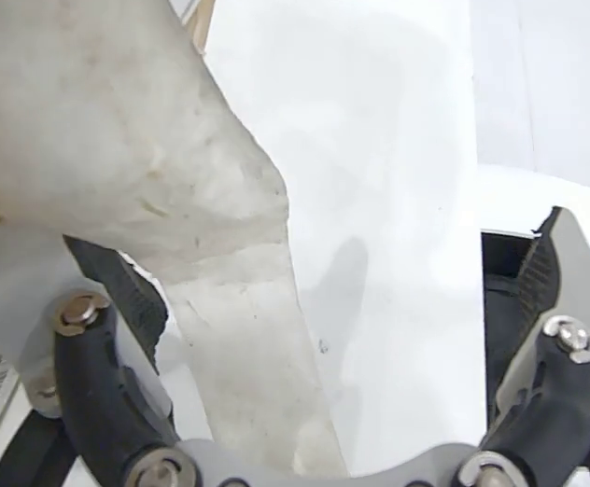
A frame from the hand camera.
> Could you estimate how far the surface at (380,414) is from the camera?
202 millimetres
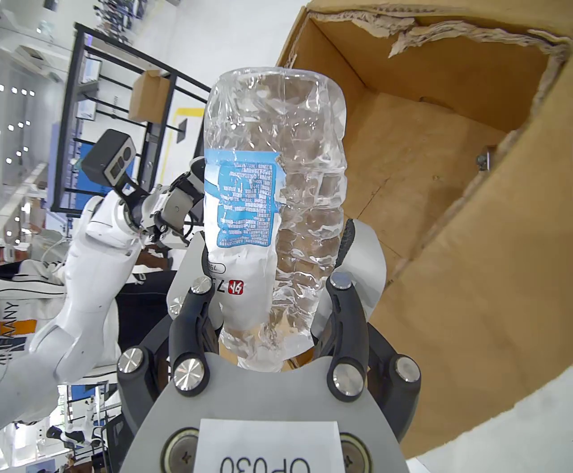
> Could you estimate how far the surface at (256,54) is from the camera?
1580 millimetres
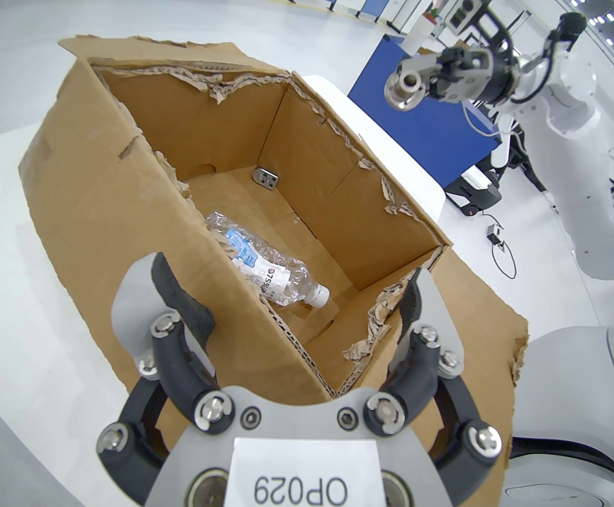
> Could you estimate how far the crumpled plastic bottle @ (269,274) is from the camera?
261 millimetres
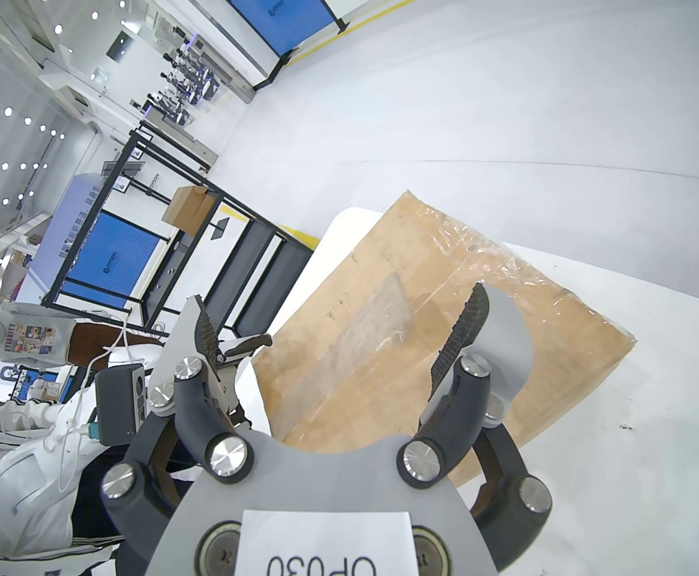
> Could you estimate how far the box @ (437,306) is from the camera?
219 millimetres
